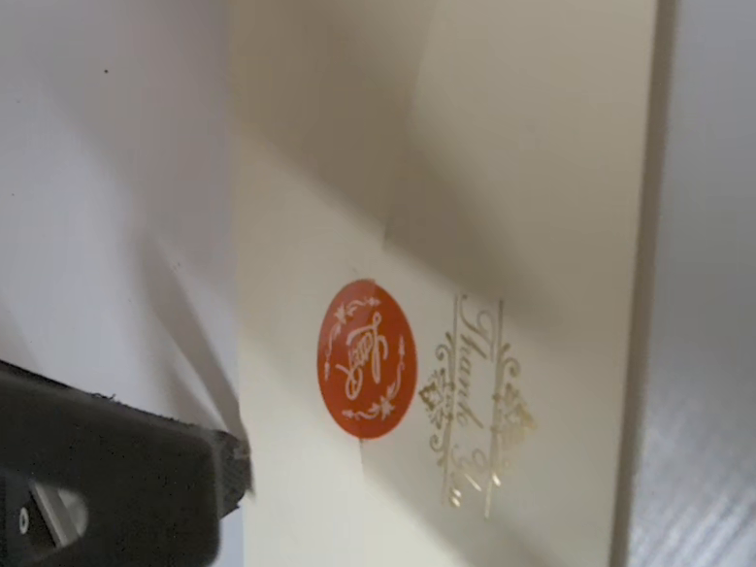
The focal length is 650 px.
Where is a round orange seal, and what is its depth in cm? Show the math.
Location: (367, 344)
Edges: (367, 280), (367, 438)
Size in pixels = 438 − 280 = 158 px
Real size ≈ 3.1 cm
Distance from the camera = focal length × real size / size in pixels = 650 × 3.1 / 158 = 12.8 cm
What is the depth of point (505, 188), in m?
0.105
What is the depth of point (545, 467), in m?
0.107
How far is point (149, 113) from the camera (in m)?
0.196
